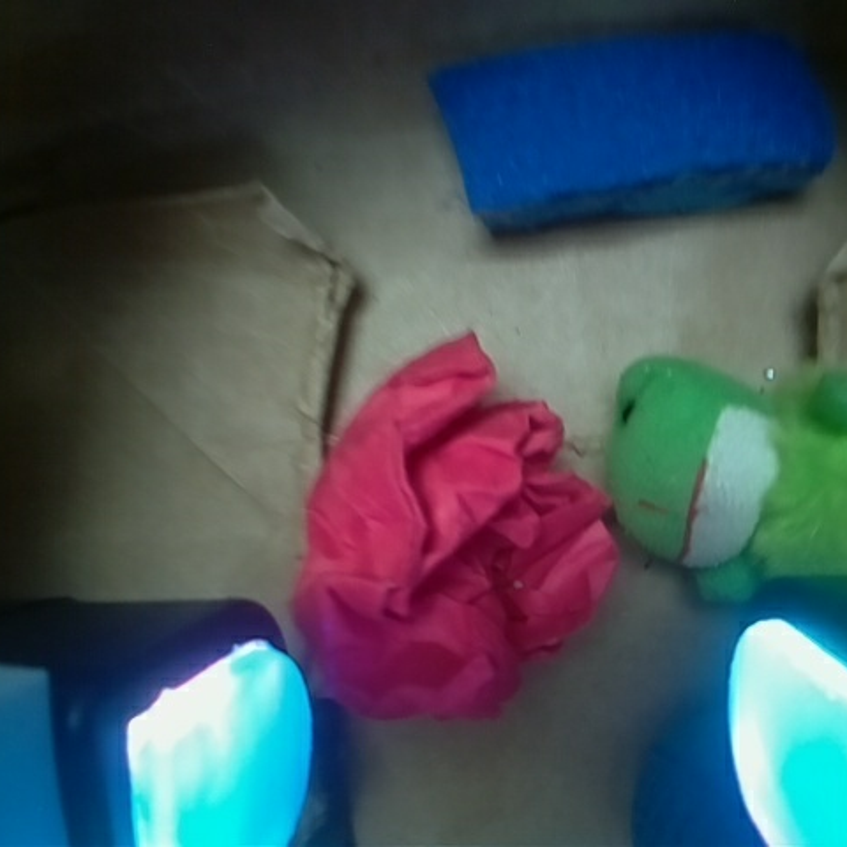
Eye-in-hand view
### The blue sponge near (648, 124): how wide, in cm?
3.2 cm

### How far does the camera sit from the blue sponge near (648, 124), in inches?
4.0 in

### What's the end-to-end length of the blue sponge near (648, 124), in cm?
6.8 cm

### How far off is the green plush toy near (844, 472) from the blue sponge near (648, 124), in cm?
6.8 cm

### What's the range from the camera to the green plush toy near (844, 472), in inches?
3.4 in

